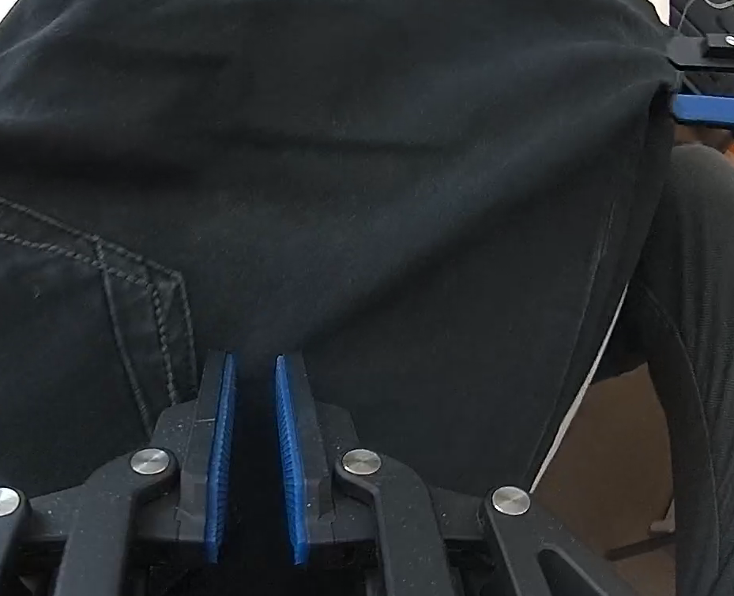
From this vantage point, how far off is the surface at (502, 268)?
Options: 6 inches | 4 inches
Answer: 6 inches
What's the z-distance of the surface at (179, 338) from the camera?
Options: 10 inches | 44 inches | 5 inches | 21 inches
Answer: 5 inches
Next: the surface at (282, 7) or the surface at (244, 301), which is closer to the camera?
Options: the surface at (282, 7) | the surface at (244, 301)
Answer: the surface at (244, 301)
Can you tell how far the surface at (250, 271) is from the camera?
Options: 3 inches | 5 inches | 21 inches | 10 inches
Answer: 5 inches
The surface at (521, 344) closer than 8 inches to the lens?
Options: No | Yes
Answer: Yes
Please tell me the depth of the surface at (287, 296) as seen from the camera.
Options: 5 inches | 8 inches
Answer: 5 inches
